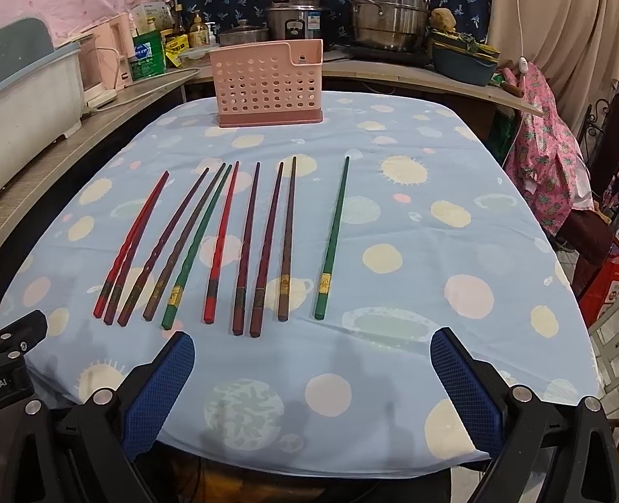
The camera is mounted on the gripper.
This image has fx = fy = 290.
Who is nearer to the camera, the table at pixel x=430, y=267 or the pink perforated holder at pixel x=269, y=85? Answer: table
distance the table at pixel x=430, y=267 and the pink perforated holder at pixel x=269, y=85
Report lengths in centimetres. Digits only. Answer: 37
Check if point x=227, y=100 is closer to camera than point x=488, y=416. Answer: nope
Need depth of point x=100, y=324 from the camera. Report lengths in centimetres. Digits only. Answer: 20
whats closer to the camera point x=284, y=209 or point x=344, y=298 Answer: point x=344, y=298
Depth estimate for point x=362, y=58, please. Report lengths in centimetres. Digits only. Answer: 80
